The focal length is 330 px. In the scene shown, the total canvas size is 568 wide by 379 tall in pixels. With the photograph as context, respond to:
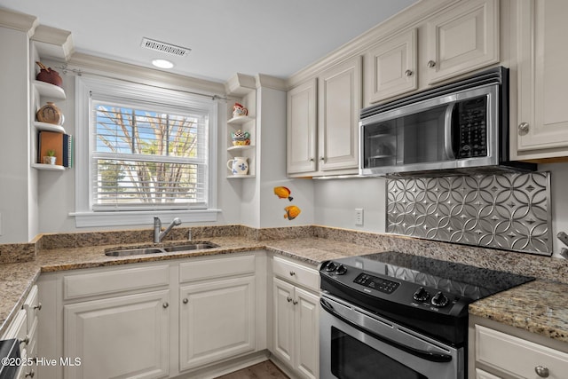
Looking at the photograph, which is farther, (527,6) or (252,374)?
(252,374)

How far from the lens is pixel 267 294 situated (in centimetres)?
245

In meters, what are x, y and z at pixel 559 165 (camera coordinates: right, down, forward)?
(1.25, -0.11, 1.50)

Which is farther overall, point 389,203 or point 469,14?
point 389,203

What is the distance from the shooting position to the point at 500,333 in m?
1.12

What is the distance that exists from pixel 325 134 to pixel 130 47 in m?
1.46

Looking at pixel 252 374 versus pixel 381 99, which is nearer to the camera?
pixel 381 99

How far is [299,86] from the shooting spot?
2703 millimetres

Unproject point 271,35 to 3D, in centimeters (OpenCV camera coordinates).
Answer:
(-8, -96, 208)

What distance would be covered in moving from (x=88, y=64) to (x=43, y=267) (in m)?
1.48

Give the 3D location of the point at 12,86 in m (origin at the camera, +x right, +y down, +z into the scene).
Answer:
(-1.52, -0.58, 1.86)

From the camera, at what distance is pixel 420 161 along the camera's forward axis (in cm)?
166

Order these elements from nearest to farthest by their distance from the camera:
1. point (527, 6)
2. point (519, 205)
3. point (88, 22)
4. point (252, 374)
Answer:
1. point (527, 6)
2. point (519, 205)
3. point (88, 22)
4. point (252, 374)

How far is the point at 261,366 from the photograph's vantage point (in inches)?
95.2

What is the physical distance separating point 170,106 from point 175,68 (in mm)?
327

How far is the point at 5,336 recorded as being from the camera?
44.0 inches

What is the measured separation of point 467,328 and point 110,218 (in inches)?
94.1

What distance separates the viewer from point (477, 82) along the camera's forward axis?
1.45m

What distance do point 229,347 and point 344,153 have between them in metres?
1.57

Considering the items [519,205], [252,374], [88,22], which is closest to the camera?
[519,205]

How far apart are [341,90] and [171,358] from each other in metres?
2.08

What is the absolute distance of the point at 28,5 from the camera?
5.75 feet

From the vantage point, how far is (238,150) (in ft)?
9.89
